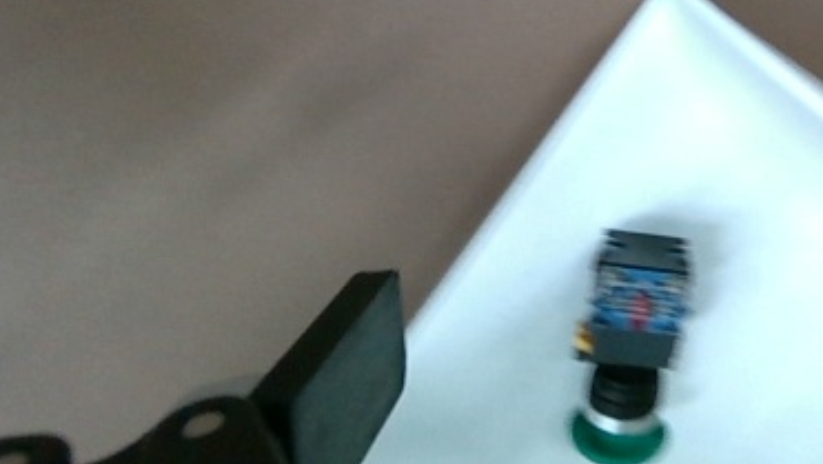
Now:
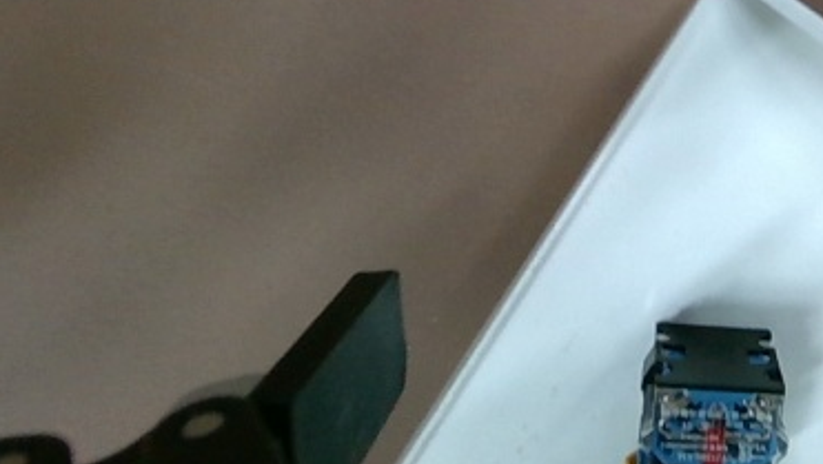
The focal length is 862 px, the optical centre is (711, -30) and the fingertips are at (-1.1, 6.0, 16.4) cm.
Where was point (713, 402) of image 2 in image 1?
[641, 278]
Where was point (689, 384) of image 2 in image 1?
[626, 265]
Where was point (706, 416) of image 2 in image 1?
[636, 287]
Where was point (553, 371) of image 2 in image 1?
[525, 261]
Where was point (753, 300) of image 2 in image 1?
[673, 220]
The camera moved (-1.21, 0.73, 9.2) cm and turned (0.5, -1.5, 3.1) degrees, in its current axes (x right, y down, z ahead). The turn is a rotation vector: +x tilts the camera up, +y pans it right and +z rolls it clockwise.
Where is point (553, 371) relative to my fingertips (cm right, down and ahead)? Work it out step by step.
Match in image 1: (525, 261)
Lens distortion: small
With the camera's turn undone = (525, 261) rotated by (-0.5, 1.5, -3.1) degrees = (564, 277)
Shift in y = 277 - 371 = -94 px
Pixels from centre = 277 - (-30) = 307 px
Depth = (focal length * move down - pixels from centre * move ahead) / shift = (862 * 0.73 - 307 * 9.2) / (-94) = (629.26 - 2824.4) / (-94) = -2195.14 / (-94) = 23.4 cm
Right of the camera: about -4.3 cm
Down from the camera: about 11.0 cm
From the fingertips = (right, down, depth) - fingertips = (-4.3, 11.0, 23.4) - (-1.1, 6.0, 16.4) = (-3.2, 5.0, 7.0) cm
Would closing now pinch that exact spot? no
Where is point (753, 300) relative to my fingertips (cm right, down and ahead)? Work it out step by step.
Match in image 1: (673, 220)
Lens distortion: small
With the camera's turn undone = (673, 220) rotated by (-0.5, 1.5, -3.1) degrees = (709, 229)
Shift in y = 229 - 300 = -71 px
Pixels from centre = 229 - (-30) = 259 px
Depth = (focal length * move down - pixels from centre * move ahead) / shift = (862 * 0.73 - 259 * 9.2) / (-71) = (629.26 - 2382.8) / (-71) = -1753.54 / (-71) = 24.7 cm
Right of the camera = (x - centre x) * depth / focal length = (753 - 711) * 24.7 / 862 = 1.2 cm
Down from the camera = (y - centre y) * depth / focal length = (300 - (-30)) * 24.7 / 862 = 9.5 cm
From the fingertips = (right, down, depth) - fingertips = (1.2, 9.5, 24.7) - (-1.1, 6.0, 16.4) = (2.3, 3.5, 8.3) cm
Would closing now pinch that exact spot? no
